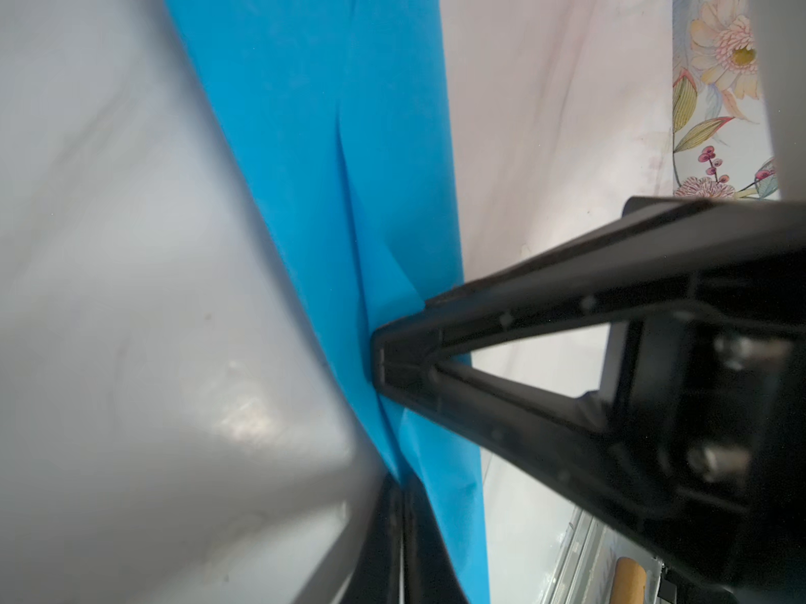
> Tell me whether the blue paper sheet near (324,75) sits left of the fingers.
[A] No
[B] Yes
[B]
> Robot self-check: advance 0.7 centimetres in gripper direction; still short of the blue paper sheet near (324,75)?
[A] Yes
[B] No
[A]
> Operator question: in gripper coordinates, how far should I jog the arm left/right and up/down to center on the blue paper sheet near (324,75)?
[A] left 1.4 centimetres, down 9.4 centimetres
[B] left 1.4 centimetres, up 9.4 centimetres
[B]
